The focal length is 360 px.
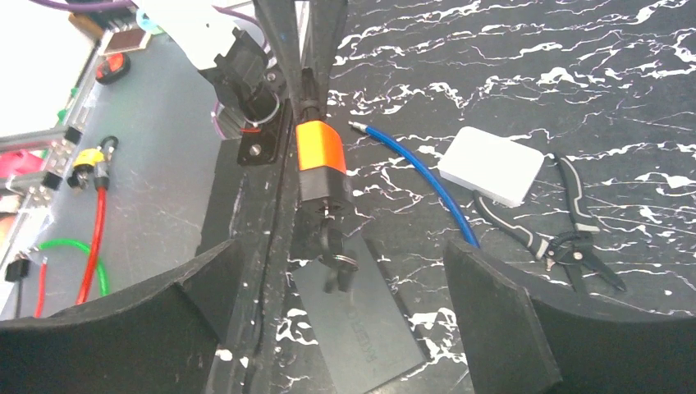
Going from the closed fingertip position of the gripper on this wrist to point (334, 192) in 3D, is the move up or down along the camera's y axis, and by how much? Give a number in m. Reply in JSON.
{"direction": "up", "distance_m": 0.021}

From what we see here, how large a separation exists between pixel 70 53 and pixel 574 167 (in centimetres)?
252.1

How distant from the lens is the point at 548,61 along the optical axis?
1.566 ft

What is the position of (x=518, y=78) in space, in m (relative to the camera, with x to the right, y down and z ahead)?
(0.231, -0.166, 0.481)

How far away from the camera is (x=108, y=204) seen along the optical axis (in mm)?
634

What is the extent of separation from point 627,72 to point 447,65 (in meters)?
0.223

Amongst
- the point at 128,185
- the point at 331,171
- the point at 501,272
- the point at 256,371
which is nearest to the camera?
the point at 501,272

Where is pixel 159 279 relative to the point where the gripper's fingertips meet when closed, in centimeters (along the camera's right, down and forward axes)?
(-4.5, 0.4, -5.0)

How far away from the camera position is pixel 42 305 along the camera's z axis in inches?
22.95

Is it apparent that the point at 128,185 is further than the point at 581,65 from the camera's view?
Yes

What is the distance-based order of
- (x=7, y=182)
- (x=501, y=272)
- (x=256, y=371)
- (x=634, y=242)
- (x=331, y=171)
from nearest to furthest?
(x=501, y=272), (x=331, y=171), (x=634, y=242), (x=256, y=371), (x=7, y=182)

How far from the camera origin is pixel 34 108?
1817mm

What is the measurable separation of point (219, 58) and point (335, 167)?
0.366m

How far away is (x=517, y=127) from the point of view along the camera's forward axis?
0.453 m

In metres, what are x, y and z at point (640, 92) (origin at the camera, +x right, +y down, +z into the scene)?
(0.351, -0.130, 0.423)

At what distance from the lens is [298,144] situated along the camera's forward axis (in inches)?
6.94

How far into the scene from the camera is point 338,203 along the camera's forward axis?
0.169 m

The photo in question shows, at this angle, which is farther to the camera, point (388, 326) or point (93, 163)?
point (93, 163)

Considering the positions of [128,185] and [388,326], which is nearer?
[388,326]

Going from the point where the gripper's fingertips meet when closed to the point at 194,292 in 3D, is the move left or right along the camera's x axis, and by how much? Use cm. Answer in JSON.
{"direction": "left", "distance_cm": 3.6}

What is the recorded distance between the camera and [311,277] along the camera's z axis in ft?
1.413

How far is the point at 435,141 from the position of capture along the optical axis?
0.481m

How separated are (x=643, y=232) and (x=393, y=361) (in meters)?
0.291

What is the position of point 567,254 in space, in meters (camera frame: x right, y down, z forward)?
(0.230, 0.056, 0.371)

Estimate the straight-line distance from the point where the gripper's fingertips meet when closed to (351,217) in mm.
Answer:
326

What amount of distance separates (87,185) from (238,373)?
49.5cm

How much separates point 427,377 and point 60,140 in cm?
84.5
